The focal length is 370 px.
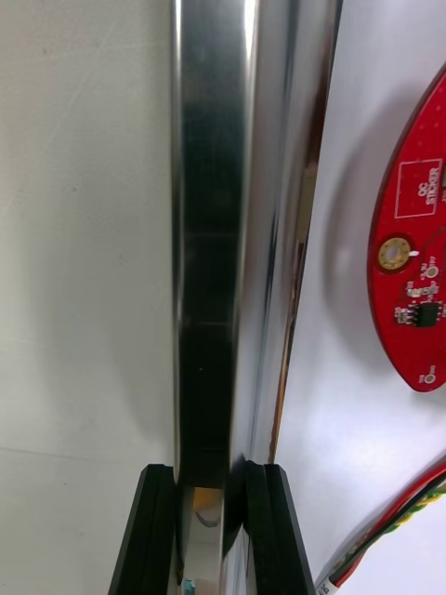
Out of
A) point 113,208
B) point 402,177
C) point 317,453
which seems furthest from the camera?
point 317,453

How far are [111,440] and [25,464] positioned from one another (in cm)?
3.4

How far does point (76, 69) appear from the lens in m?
0.073

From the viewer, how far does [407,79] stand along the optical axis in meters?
0.068

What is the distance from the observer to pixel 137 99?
74mm

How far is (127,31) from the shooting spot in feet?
0.229

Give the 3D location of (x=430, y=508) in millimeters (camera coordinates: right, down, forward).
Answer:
(65, 64, 110)

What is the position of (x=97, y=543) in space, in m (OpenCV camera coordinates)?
(-0.044, 0.091, 0.134)

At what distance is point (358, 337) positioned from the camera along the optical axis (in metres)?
0.090

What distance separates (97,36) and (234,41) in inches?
1.56

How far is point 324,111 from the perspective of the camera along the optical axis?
7.1 centimetres

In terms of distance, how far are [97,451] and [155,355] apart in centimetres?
4.2

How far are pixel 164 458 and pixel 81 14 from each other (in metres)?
0.114

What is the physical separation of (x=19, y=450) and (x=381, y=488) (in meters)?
0.114

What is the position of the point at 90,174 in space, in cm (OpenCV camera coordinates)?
(-2.8, -2.7, 8.1)

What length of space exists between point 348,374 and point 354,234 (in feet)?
0.119

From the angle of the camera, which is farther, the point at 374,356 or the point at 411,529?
the point at 411,529

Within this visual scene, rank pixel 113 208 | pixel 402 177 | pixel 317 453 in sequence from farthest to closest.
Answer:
pixel 317 453 → pixel 113 208 → pixel 402 177

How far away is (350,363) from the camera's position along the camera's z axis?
93mm

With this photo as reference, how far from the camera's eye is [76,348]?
0.327 feet

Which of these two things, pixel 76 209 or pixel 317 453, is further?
pixel 317 453

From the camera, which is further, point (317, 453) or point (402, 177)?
point (317, 453)

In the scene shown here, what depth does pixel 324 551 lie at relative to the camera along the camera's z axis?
12.2 cm
